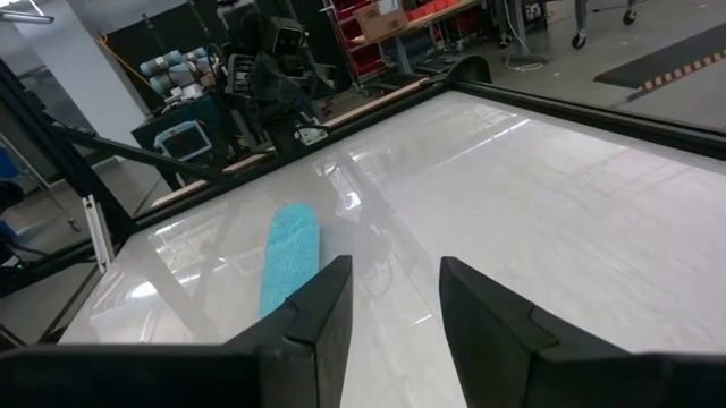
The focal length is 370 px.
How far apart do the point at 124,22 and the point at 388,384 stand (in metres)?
4.29

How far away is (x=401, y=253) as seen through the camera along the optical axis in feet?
1.21

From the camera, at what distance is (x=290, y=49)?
0.59 m

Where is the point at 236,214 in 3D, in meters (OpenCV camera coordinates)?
(-0.213, 0.015, 0.604)

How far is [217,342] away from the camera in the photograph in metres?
0.35

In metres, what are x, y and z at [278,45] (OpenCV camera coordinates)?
(-0.136, -0.251, 0.571)

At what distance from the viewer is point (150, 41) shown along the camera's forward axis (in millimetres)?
3349

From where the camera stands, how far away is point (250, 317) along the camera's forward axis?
0.37 meters

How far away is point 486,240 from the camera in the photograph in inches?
13.41

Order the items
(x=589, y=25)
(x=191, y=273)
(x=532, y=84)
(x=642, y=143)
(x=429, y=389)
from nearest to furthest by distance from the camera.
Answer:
(x=429, y=389) < (x=642, y=143) < (x=191, y=273) < (x=532, y=84) < (x=589, y=25)

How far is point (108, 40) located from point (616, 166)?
13.785ft

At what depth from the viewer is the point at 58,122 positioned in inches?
23.79

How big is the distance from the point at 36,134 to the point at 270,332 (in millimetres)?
747

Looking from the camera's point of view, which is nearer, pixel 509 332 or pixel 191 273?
pixel 509 332

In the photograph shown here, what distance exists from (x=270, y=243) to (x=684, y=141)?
1.452ft

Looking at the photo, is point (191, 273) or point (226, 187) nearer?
point (191, 273)

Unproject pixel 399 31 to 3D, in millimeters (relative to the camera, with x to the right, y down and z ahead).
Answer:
(261, -1327, 2768)

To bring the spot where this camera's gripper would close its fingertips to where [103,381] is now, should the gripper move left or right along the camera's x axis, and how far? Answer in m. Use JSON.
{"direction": "left", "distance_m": 0.036}

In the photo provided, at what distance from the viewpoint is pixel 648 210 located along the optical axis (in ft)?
0.99

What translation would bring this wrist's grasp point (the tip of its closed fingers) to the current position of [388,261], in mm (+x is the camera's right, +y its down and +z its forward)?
(13, 37, 258)

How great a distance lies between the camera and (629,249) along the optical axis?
0.910ft

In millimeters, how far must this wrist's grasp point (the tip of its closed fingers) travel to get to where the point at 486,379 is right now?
41

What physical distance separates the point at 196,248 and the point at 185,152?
2.09 metres

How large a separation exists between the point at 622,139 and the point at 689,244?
176 mm

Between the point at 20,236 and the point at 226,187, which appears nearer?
the point at 226,187

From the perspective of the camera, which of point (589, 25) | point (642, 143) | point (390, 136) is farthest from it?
point (589, 25)

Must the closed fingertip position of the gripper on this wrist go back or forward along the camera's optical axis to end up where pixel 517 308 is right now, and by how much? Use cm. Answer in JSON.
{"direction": "back", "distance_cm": 3.7}
